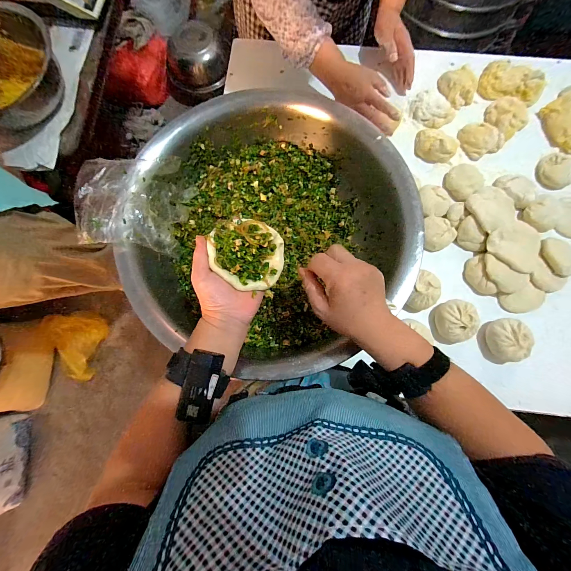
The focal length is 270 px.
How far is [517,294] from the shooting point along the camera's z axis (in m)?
0.524

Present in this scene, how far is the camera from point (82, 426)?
121.1cm

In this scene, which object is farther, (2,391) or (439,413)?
(2,391)

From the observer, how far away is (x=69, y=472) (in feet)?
3.904

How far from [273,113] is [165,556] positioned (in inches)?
22.29

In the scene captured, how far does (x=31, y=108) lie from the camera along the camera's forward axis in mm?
705

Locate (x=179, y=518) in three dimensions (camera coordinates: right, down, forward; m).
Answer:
(-0.074, 0.162, 0.188)

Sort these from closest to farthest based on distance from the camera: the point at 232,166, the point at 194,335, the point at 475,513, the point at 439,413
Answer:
the point at 475,513
the point at 439,413
the point at 194,335
the point at 232,166

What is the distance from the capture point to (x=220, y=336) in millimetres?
327

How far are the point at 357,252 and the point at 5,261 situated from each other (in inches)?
26.80

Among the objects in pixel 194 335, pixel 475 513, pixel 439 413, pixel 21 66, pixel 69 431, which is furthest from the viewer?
pixel 69 431

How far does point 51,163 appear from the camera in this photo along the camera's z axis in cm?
73.6

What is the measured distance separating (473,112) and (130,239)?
0.768 meters

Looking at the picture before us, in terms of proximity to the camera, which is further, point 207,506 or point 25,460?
point 25,460

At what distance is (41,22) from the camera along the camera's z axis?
2.215 feet

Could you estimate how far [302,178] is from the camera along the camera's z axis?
532mm

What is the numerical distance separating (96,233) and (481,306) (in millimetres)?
693

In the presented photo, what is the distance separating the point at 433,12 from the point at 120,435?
93.36 inches

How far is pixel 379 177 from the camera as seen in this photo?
472 mm

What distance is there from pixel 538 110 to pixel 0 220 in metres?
1.141

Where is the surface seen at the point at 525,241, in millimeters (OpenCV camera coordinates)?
(466, -85, 525)

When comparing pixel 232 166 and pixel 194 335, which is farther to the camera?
pixel 232 166

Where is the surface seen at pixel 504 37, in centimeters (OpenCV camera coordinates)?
(100.3, -113.9, 123.9)
